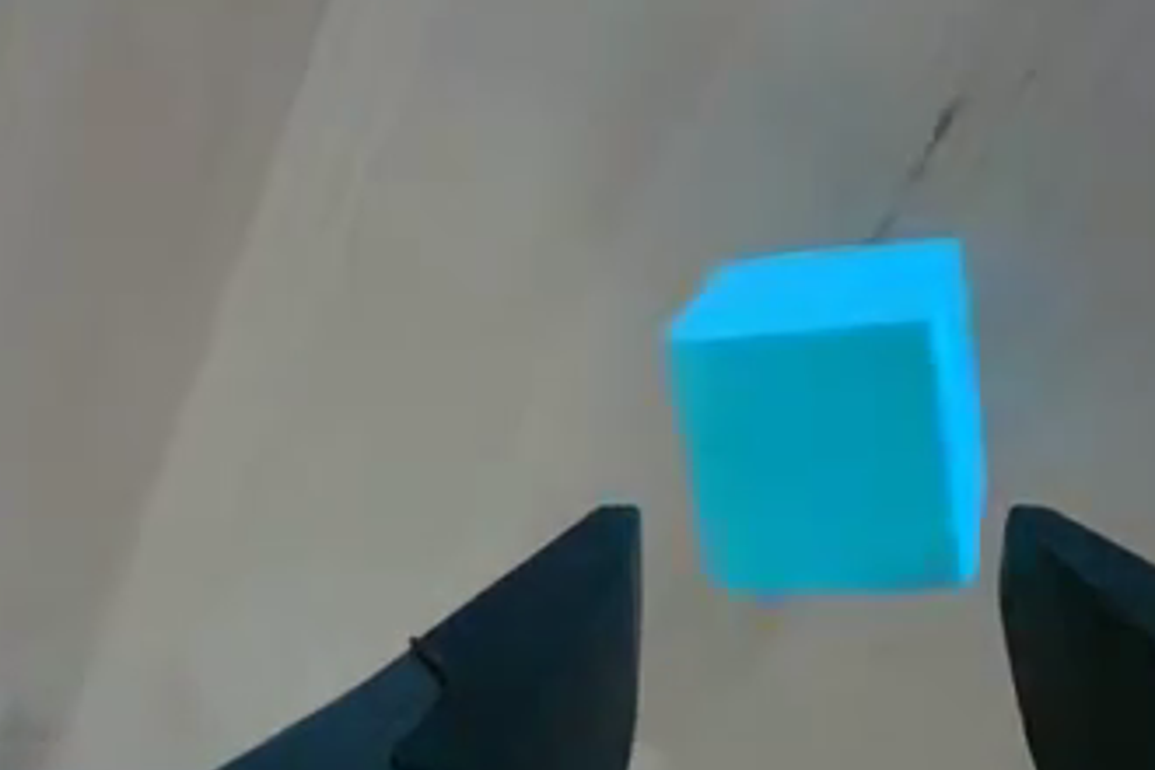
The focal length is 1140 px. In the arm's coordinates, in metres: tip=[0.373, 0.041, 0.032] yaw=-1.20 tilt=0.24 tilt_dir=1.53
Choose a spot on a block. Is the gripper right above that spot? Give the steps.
Block: at (820, 334)
Going straight down, the gripper lands at: (835, 514)
Error right in the image ≈ -0.002 m
Error up in the image ≈ 0.020 m
Image right, in the arm's axes = (cos(yaw), sin(yaw)) = (cos(-1.20), sin(-1.20)) = (0.362, -0.932)
Image up, in the arm's axes = (-sin(yaw), cos(yaw)) = (0.932, 0.362)
Move = error right * image right + error up * image up = -0.002 * (0.362, -0.932) + 0.020 * (0.932, 0.362) = (0.018, 0.009) m
Target = tip + move = (0.373, 0.041) + (0.018, 0.009) = (0.391, 0.050) m
Length of the move = sqrt(0.018^2 + 0.009^2) = 0.02012 m
Lined up (within 0.02 m)? 0.02012 >= 0.02, so no
